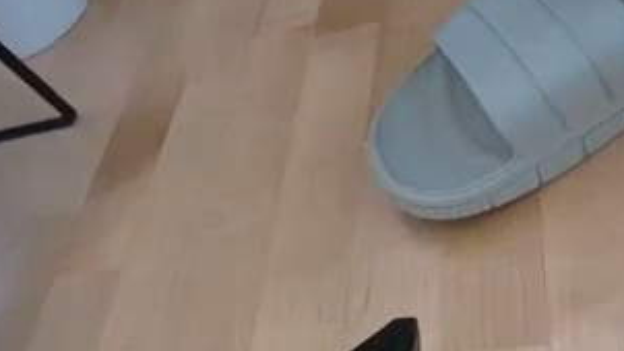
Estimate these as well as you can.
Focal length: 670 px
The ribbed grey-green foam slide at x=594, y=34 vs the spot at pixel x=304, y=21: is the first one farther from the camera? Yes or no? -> No.
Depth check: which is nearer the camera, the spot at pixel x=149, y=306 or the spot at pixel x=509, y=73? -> The spot at pixel x=509, y=73.
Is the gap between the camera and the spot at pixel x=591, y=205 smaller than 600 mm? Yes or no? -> Yes.
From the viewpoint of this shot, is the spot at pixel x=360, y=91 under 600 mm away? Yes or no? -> Yes.
